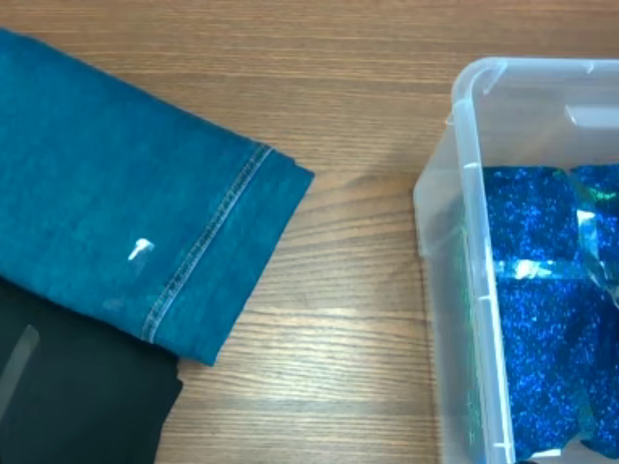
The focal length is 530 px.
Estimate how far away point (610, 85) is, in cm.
34.2
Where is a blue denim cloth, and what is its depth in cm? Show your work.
Location: (46, 172)
Edge pixels: (21, 286), (115, 80)
Span in pixels = √((115 - 21)² + (286 - 80)²) = 226 px
True span ≈ 17.8 cm
Depth = focal length × true span / span in pixels = 530 × 17.8 / 226 = 41.7 cm
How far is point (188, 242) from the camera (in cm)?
38.2
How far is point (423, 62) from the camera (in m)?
0.481
